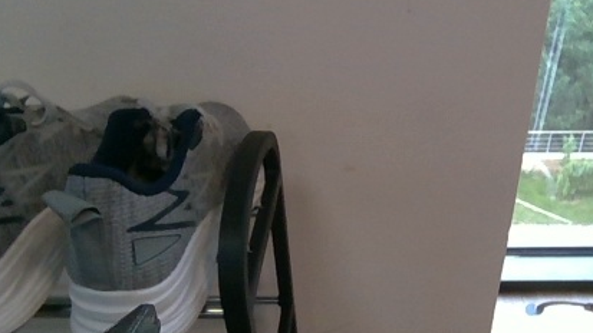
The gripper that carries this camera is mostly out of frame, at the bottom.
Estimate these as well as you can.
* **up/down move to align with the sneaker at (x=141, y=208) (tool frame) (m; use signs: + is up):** -0.087
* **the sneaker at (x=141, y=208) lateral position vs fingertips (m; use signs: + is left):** 0.120
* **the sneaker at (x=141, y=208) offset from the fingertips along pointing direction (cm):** 18.3
